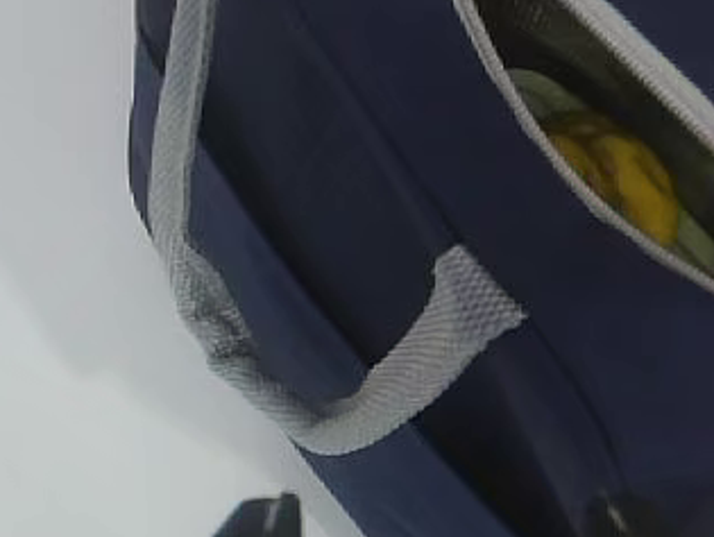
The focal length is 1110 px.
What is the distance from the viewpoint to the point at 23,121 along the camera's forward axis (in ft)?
1.533

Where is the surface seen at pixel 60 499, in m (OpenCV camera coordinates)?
(-0.105, 0.083, 0.405)

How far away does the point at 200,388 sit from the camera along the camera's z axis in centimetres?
42.2

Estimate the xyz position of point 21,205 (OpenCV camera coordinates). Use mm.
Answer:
(-132, -25, 452)

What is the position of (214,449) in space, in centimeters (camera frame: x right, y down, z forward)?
(-5.2, 6.7, 41.3)

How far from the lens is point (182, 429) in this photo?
1.364ft

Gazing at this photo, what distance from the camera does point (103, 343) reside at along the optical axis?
42.8cm

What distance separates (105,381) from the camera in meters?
0.423

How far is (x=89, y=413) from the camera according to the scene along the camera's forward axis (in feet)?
1.371

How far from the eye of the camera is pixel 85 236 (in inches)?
17.57

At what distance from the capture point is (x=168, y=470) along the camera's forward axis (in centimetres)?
41.0

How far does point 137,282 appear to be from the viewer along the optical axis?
438mm
